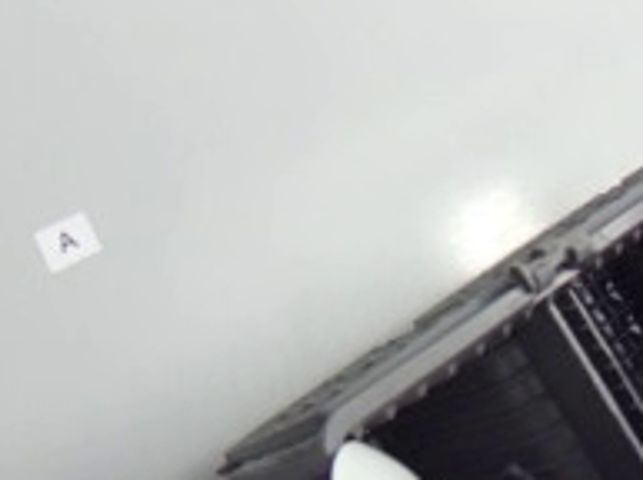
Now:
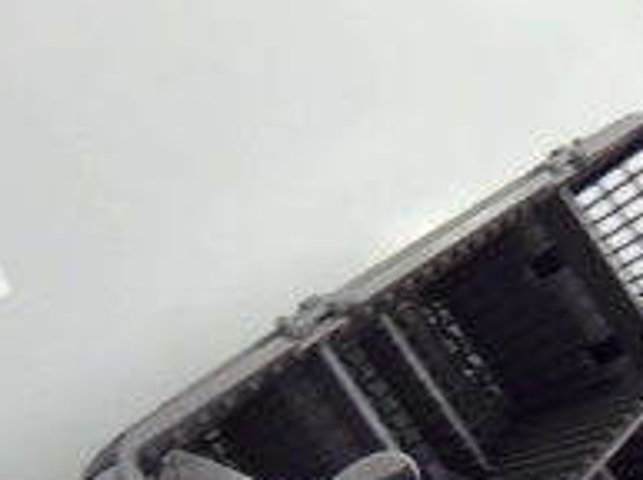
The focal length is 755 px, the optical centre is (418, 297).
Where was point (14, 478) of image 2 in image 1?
[107, 467]
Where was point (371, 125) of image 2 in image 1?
[497, 72]
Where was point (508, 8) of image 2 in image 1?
out of view
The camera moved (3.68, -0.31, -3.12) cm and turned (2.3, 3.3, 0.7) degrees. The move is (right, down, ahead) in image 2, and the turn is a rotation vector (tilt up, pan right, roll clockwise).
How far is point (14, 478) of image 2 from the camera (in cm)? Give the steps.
Same point in image 1: (107, 467)
Lens distortion: too large to triangulate
Depth by eye ~ 23.3 cm
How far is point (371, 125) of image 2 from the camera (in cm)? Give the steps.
Same point in image 1: (497, 72)
Lens distortion: too large to triangulate
Depth by eye ~ 35.0 cm
